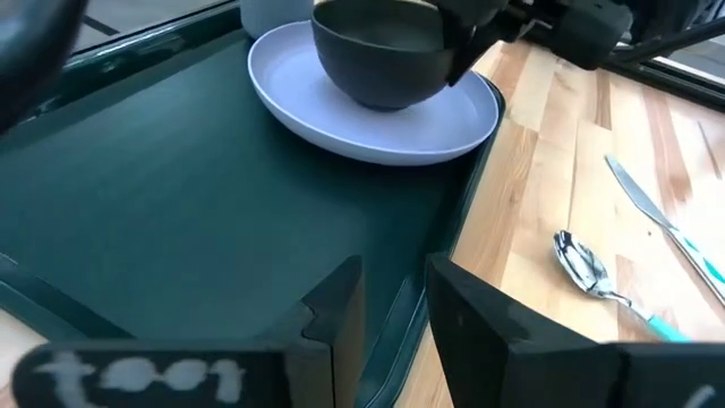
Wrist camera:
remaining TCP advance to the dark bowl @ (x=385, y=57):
21 centimetres.
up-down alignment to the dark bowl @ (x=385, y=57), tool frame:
Up by 7 centimetres.
